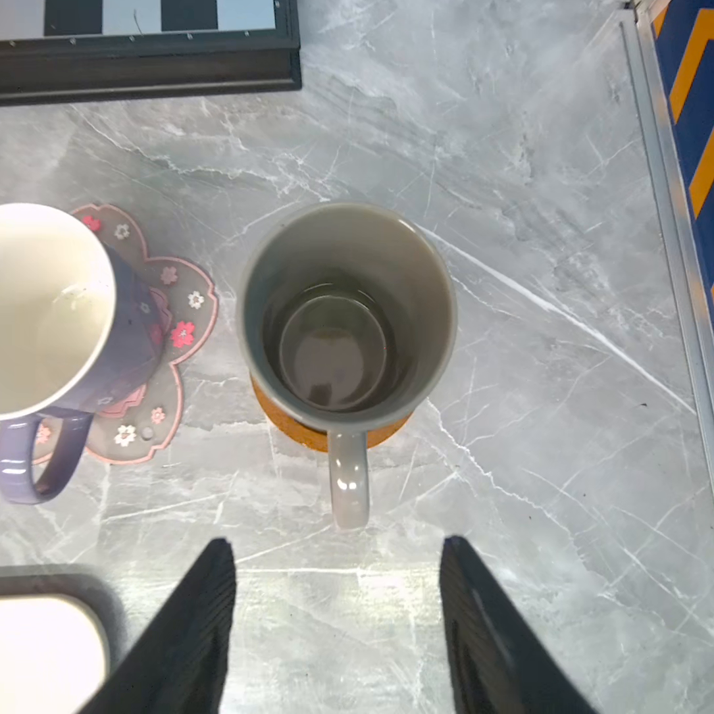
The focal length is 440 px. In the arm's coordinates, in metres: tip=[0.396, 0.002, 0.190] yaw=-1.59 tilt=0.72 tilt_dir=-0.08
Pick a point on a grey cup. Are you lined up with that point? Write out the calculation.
Grey cup: pixel (345, 295)
Where the gripper would land if lowered vertically: (318, 474)
Offset right in the picture ≈ 0.015 m
Offset up in the picture ≈ 0.096 m
Picture right, in the arm's axes = (cos(yaw), sin(yaw)) = (cos(-1.59), sin(-1.59)) = (-0.019, -1.000)
Picture up, in the arm's axes = (-sin(yaw), cos(yaw)) = (1.000, -0.019)
Move = offset right * picture right + offset up * picture up = 0.015 * (-0.019, -1.000) + 0.096 * (1.000, -0.019) = (0.096, -0.017) m
New position = tip + move = (0.396, 0.002) + (0.096, -0.017) = (0.492, -0.015) m
Length of the move = sqrt(0.096^2 + (-0.017)^2) = 0.097 m
Lined up (within 0.02 m)? 0.097 >= 0.02, so no
